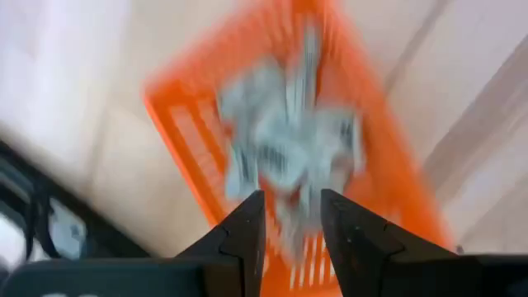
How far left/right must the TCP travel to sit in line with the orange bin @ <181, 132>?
left 2.5 inches
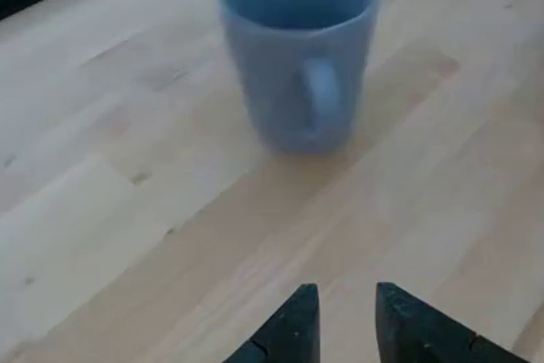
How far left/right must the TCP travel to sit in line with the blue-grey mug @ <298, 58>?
left 0.5 inches
